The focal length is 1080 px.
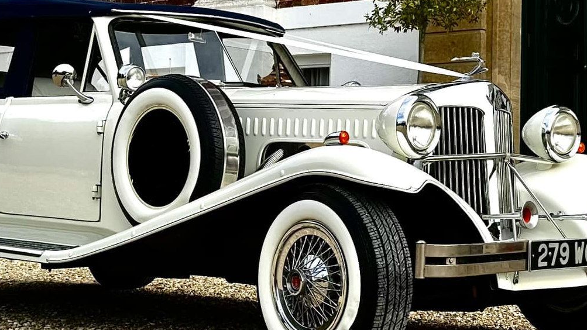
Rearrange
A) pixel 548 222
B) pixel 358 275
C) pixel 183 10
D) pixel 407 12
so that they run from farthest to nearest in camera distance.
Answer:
1. pixel 407 12
2. pixel 183 10
3. pixel 548 222
4. pixel 358 275

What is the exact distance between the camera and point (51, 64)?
5.95m

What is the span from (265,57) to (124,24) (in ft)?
2.79

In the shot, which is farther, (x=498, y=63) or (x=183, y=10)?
(x=498, y=63)

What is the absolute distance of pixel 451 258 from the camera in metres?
4.12

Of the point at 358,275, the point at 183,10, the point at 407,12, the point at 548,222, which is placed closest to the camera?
the point at 358,275

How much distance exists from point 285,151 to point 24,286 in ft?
10.7

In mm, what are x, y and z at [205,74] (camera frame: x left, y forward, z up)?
(470, 5728, 481)

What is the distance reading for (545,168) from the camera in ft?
17.1

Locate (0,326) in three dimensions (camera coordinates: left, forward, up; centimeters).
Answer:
(151, 557, -83)

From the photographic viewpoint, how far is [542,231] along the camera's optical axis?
4948mm

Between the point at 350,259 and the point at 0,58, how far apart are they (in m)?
2.95

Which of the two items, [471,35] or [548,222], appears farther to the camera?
[471,35]

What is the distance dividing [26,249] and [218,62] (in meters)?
1.41

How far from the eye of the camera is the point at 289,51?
20.9ft

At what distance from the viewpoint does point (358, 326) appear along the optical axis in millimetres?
4090

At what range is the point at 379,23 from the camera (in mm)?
9482

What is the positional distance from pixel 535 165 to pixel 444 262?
1.36 meters

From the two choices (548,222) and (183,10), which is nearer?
(548,222)

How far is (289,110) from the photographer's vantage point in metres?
5.00

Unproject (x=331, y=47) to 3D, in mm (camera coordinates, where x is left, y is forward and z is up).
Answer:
(-193, 5483, 596)

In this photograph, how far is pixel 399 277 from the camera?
4.07 metres

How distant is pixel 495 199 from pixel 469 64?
5218 mm
